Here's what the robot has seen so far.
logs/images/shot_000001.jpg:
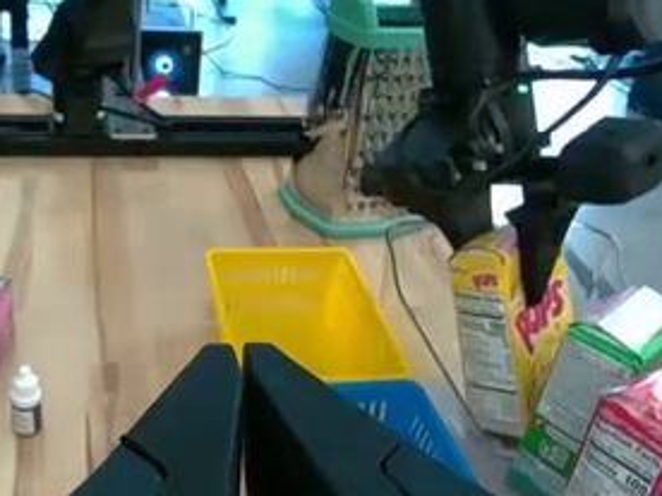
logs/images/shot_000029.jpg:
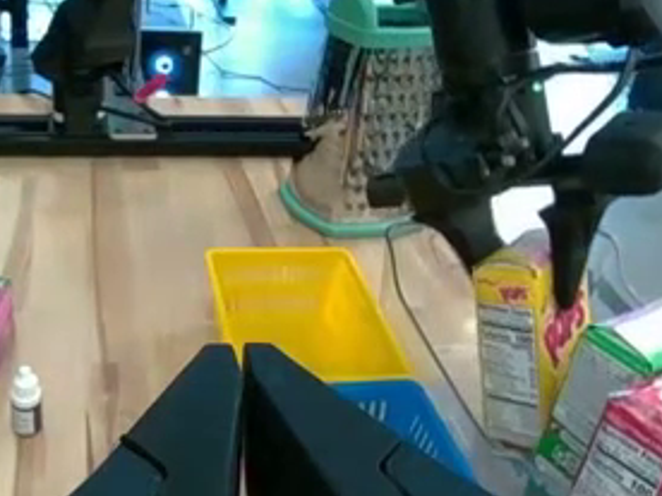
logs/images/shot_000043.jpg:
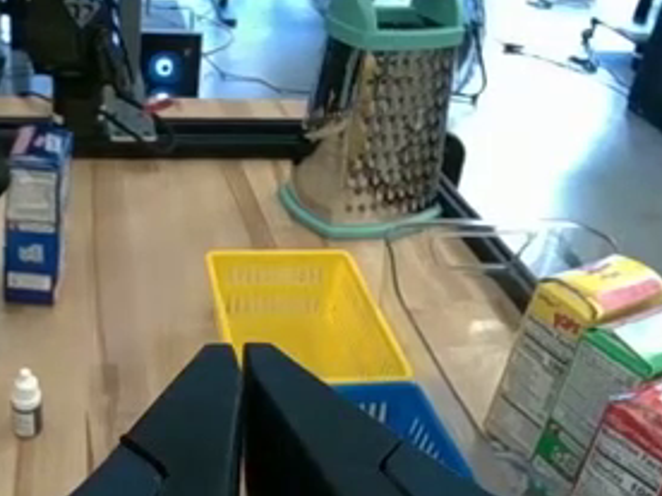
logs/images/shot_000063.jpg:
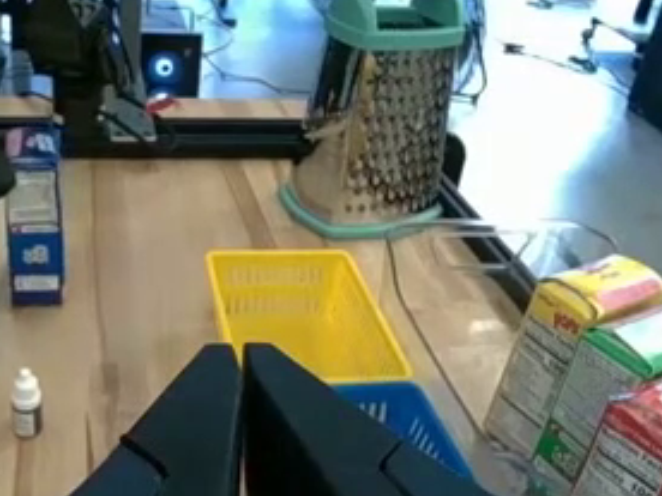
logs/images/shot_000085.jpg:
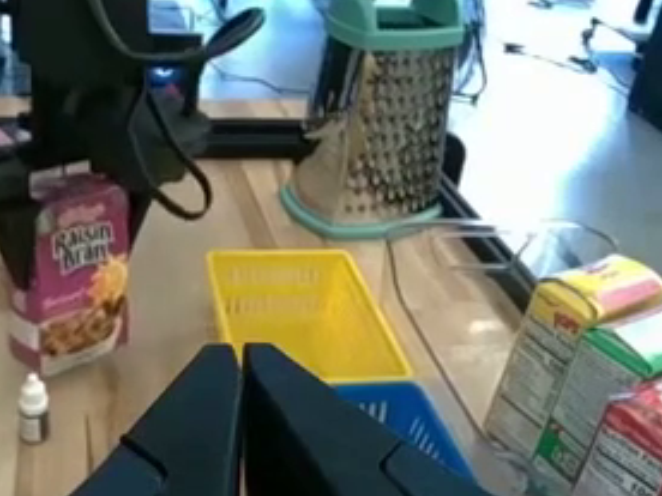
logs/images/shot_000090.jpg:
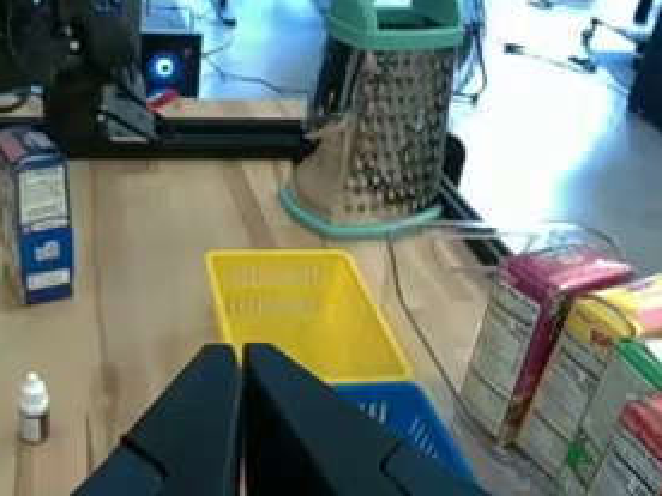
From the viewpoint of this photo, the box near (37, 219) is 55.1 centimeters away.
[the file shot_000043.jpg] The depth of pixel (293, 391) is 8.8 centimeters.
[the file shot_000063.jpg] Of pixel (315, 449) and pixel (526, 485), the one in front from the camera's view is pixel (315, 449).
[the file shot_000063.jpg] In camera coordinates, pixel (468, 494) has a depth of 6.7 centimeters.
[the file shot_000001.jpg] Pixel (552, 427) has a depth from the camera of 47.1 centimeters.
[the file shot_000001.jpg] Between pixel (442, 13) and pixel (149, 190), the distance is 39.8 centimeters.
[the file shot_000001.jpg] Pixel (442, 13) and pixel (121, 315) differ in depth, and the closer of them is pixel (442, 13).
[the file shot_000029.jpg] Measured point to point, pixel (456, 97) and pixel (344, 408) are 41.1 centimeters apart.
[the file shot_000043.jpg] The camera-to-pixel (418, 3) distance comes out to 72.2 centimeters.
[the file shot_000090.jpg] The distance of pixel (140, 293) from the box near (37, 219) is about 10.9 centimeters.
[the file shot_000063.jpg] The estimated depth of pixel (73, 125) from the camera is 79.9 centimeters.
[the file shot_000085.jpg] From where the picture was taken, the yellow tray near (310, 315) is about 61.7 centimeters away.
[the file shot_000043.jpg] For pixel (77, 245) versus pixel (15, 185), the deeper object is pixel (77, 245).
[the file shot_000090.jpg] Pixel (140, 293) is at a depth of 61.8 centimeters.
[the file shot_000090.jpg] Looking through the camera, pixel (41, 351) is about 53.5 centimeters away.
